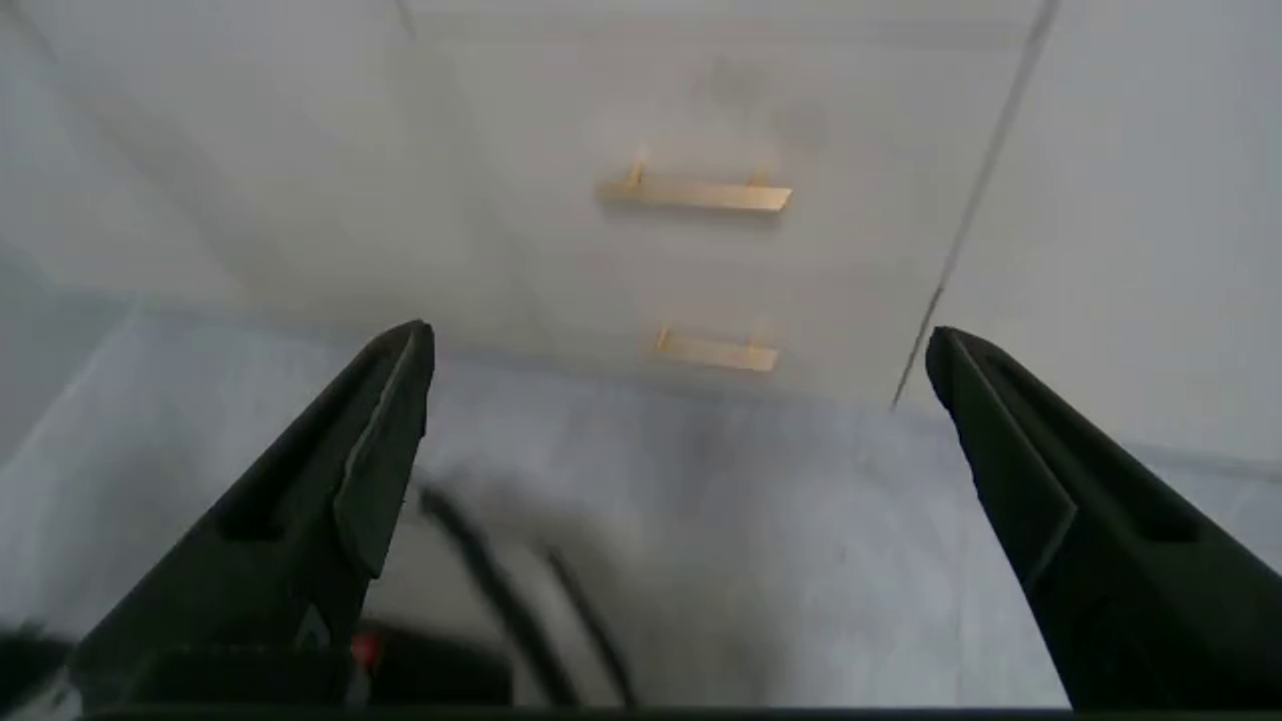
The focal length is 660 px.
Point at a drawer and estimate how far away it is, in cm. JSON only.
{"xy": [830, 93], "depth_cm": 43.4}
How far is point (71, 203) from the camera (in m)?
0.803
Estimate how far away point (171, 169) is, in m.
0.693
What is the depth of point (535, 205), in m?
0.600
